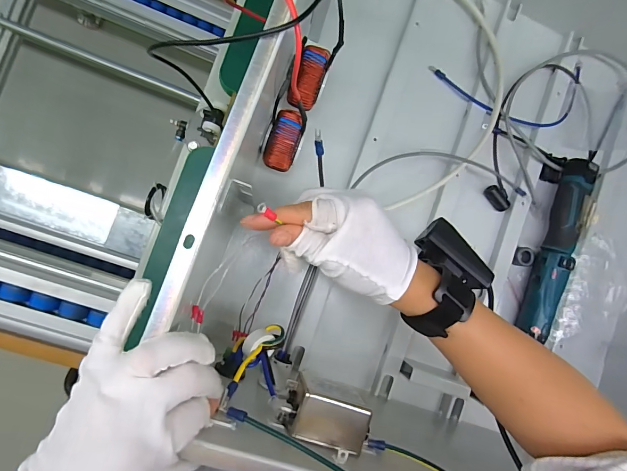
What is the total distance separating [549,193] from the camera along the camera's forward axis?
540 millimetres

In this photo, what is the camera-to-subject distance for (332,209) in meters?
0.248

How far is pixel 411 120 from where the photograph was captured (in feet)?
1.638

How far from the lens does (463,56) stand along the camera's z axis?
52.0 centimetres

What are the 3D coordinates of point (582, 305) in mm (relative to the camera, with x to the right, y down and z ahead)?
(404, 104, 527)

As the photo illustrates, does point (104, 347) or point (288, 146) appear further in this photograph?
point (288, 146)

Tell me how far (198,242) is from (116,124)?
1.490m

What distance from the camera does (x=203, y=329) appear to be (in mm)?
447

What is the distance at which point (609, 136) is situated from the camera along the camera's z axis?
1.876 feet

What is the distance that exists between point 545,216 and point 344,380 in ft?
1.264

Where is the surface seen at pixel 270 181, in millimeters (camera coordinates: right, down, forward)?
(-58, -73, 473)

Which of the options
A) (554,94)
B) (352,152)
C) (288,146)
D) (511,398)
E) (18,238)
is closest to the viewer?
(511,398)

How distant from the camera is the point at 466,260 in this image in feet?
1.010

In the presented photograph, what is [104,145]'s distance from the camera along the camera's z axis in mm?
1493

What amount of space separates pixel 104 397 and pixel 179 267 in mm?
87

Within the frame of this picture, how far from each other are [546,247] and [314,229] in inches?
16.99

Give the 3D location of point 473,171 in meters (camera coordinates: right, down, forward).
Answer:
(0.228, -0.092, 0.502)

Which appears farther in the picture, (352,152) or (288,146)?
(352,152)

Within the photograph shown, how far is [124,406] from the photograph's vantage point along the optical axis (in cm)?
20.7

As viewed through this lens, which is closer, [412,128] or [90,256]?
[412,128]

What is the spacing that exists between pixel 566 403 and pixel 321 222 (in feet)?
0.761

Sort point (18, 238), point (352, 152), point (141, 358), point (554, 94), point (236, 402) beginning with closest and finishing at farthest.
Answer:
point (141, 358) → point (236, 402) → point (352, 152) → point (554, 94) → point (18, 238)

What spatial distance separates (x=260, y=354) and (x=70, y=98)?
4.826 ft
